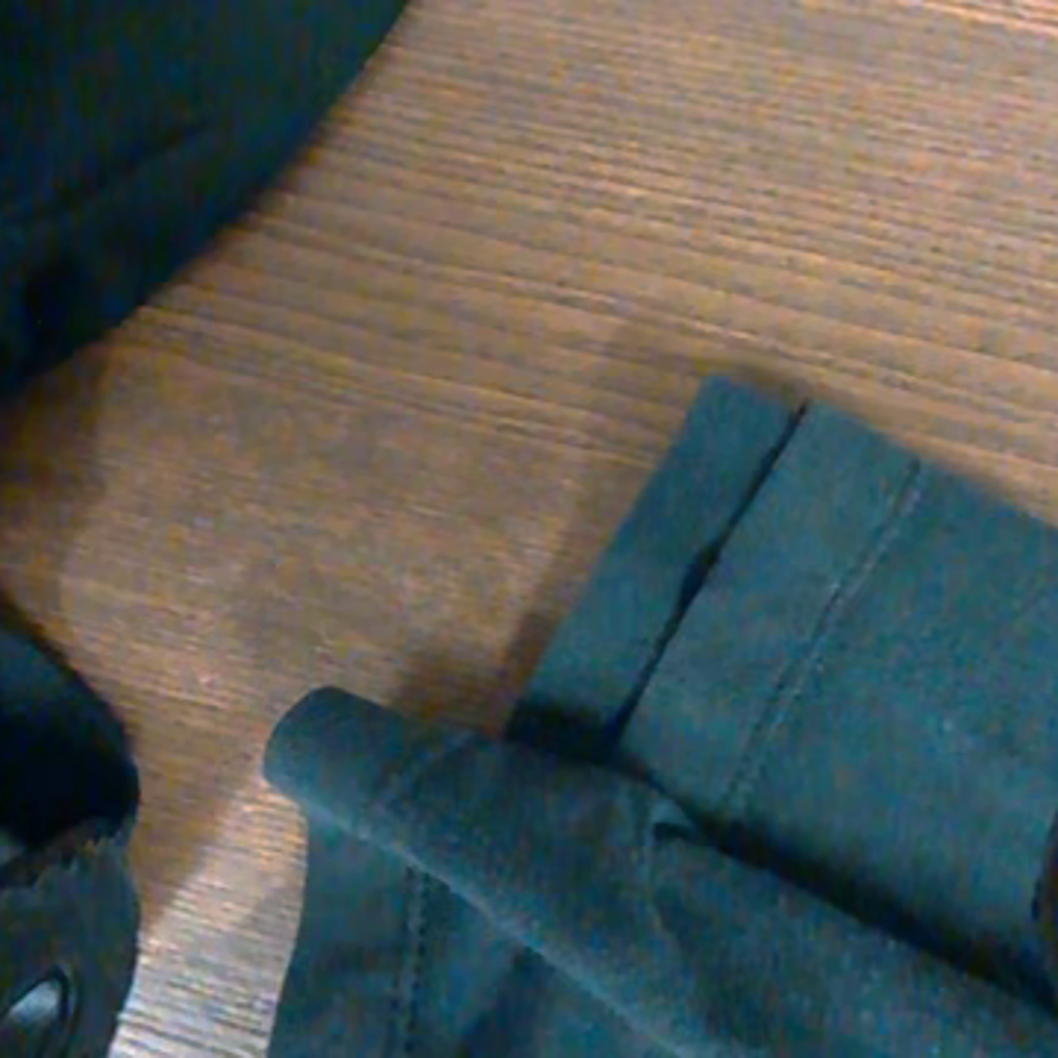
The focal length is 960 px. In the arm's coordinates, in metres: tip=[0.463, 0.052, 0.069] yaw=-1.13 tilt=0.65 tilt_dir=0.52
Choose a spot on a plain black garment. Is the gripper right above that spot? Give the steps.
Plain black garment: at (712, 871)
Where the gripper would land: (605, 812)
Error right in the image: about 0.018 m
Error up in the image: about -0.009 m
Image right, in the arm's axes = (cos(yaw), sin(yaw)) = (cos(-1.13), sin(-1.13)) = (0.427, -0.904)
Image up, in the arm's axes = (-sin(yaw), cos(yaw)) = (0.904, 0.427)
Move = error right * image right + error up * image up = 0.018 * (0.427, -0.904) + (-0.009) * (0.904, 0.427) = (0.000, -0.020) m
Target = tip + move = (0.463, 0.052) + (0.000, -0.020) = (0.463, 0.032) m
Length of the move = sqrt(0.000^2 + (-0.020)^2) = 0.02000 m
Lined up (within 0.02 m)? 0.02000 >= 0.02, so no
